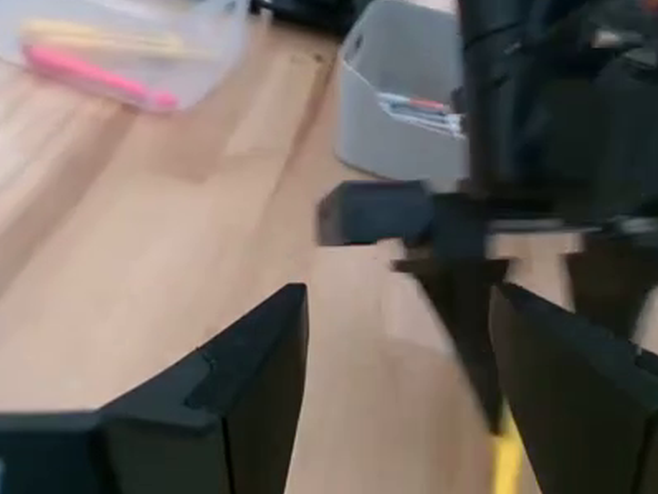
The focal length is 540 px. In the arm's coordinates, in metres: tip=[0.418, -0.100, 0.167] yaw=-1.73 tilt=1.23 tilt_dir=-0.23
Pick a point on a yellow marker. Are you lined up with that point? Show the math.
Yellow marker: pixel (510, 471)
Where the gripper would land if lowered straight down: below the picture
Gap right in the picture ≈ 0.096 m
Gap up in the picture ≈ 0.045 m
Picture right, in the arm's axes = (cos(yaw), sin(yaw)) = (cos(-1.73), sin(-1.73)) = (-0.159, -0.987)
Picture up, in the arm's axes = (-sin(yaw), cos(yaw)) = (0.987, -0.159)
Move = gap right × picture right + gap up × picture up = 0.096 × (-0.159, -0.987) + 0.045 × (0.987, -0.159) = (0.029, -0.102) m
Goal = tip + move = (0.418, -0.100) + (0.029, -0.102) = (0.447, -0.202) m
Distance to move = √(0.029² + (-0.102)²) = 0.106 m
Lined up (within 0.02 m)? 0.106 ≥ 0.02, so no
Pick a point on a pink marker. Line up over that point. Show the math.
Pink marker: pixel (47, 58)
Where the gripper would land if lowered straight down: below the picture
Gap right in the picture ≈ -0.228 m
Gap up in the picture ≈ 0.320 m
Picture right, in the arm's axes = (cos(yaw), sin(yaw)) = (cos(-1.73), sin(-1.73)) = (-0.159, -0.987)
Picture up, in the arm's axes = (-sin(yaw), cos(yaw)) = (0.987, -0.159)
Move = gap right × picture right + gap up × picture up = -0.228 × (-0.159, -0.987) + 0.320 × (0.987, -0.159) = (0.352, 0.174) m
Goal = tip + move = (0.418, -0.100) + (0.352, 0.174) = (0.770, 0.074) m
Distance to move = √(0.352² + 0.174²) = 0.393 m
Lined up to begin with (within 0.02 m)? 0.393 ≥ 0.02, so no
